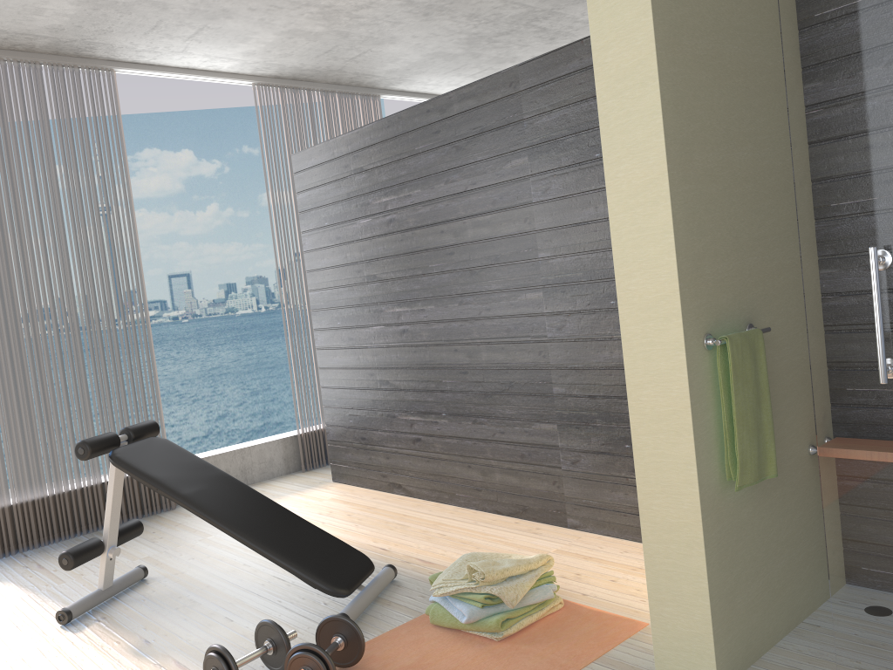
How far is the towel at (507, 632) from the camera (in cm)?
277.9
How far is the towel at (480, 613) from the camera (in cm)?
279.4
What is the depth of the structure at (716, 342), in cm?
218.9
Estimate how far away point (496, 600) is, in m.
2.772
